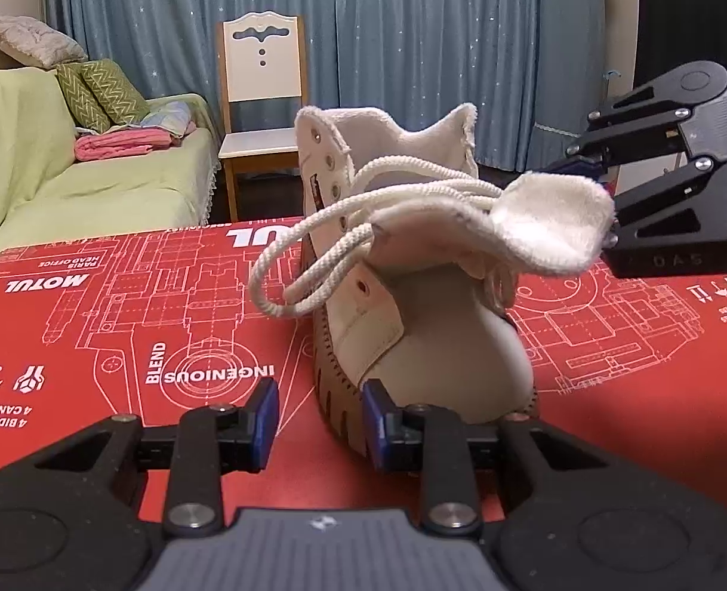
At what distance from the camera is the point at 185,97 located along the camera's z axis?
1.97 metres

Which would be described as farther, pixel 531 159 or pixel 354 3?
pixel 531 159

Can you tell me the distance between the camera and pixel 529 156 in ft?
8.40

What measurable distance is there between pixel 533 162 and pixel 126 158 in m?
2.26

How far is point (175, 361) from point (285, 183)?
7.447 feet

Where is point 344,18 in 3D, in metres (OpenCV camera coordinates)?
(-0.072, -1.488, 2.067)

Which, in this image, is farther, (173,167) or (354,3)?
(354,3)

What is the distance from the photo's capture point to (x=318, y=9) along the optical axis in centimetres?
199.8

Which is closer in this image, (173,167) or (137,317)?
(137,317)

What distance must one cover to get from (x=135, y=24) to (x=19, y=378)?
2345 millimetres

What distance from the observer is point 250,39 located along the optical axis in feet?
5.49

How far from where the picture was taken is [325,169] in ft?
0.75

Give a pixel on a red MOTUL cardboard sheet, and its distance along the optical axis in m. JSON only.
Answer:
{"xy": [93, 317], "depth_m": 0.290}

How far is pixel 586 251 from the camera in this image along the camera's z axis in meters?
0.14

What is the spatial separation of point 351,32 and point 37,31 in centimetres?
161.5

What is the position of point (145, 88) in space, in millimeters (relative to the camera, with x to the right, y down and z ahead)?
(-1146, -1108, 1984)

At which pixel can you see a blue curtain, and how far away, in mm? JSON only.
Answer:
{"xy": [393, 18], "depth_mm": 2116}

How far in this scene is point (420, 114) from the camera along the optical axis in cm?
247.1

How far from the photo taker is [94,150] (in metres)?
1.51
